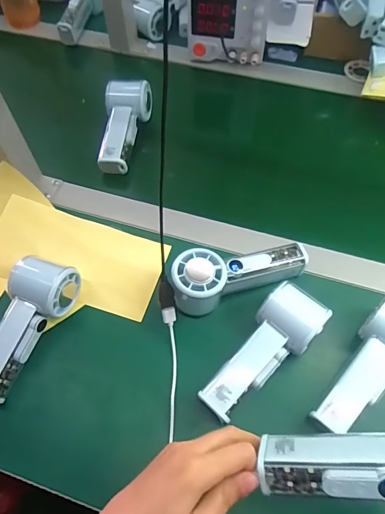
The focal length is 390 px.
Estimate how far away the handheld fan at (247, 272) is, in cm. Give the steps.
Endpoints: (170, 271), (307, 264)
Physical size ≈ 15.0 cm
Size in pixels = √((307 - 170)² + (271 - 264)²) = 137 px
Distance = focal length × physical size / size in pixels = 390 × 15.0 / 137 = 42.7 cm
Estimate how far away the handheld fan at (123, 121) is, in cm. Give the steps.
Endpoints: (131, 80), (119, 174)
Physical size ≈ 13.6 cm
Size in pixels = √((131 - 119)² + (174 - 80)²) = 95 px
Distance = focal length × physical size / size in pixels = 390 × 13.6 / 95 = 55.8 cm
